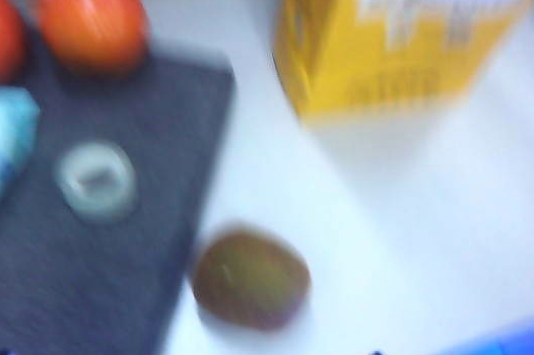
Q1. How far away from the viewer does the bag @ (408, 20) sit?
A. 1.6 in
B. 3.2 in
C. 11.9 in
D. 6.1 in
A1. C.

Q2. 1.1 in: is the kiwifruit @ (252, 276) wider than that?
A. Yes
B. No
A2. A.

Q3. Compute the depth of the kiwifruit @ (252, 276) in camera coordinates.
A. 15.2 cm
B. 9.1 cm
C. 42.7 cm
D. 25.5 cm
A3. D.

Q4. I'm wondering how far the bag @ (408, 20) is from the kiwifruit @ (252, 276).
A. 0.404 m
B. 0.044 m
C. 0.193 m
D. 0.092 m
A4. C.

